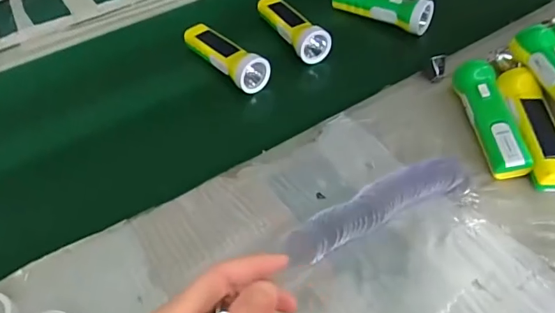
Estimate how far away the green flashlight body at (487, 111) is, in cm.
53.1
